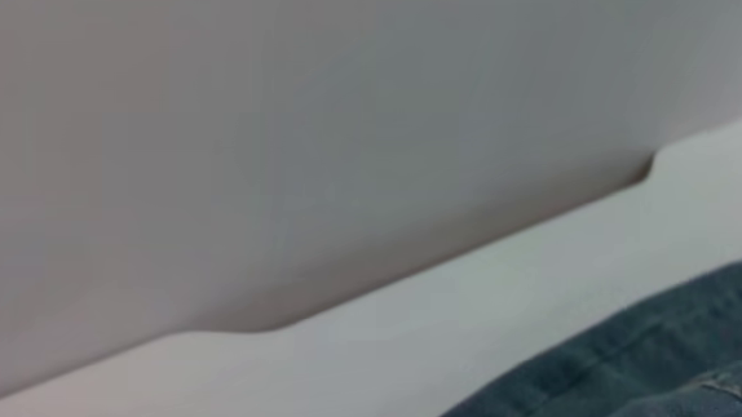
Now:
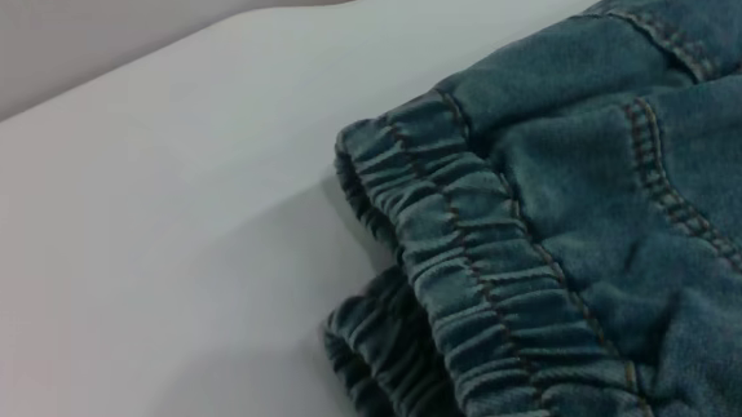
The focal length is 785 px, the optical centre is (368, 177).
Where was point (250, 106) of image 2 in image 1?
[167, 414]
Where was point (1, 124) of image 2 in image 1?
out of view
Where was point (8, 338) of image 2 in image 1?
out of view
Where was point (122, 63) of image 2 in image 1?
[62, 366]
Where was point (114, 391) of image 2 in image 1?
out of view
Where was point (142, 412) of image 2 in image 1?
out of view
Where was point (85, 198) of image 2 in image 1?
out of view
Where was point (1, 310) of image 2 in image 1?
out of view
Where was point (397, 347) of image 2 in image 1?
out of view
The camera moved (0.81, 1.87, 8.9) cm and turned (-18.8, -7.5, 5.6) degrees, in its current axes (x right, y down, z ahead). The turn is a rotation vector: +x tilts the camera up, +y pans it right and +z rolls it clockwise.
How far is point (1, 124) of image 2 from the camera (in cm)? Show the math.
In image 1: out of view, so can't triangulate
Depth by eye ≈ 31.5 cm
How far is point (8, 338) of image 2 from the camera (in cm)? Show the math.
In image 1: out of view, so can't triangulate
Depth by eye ≈ 26.1 cm
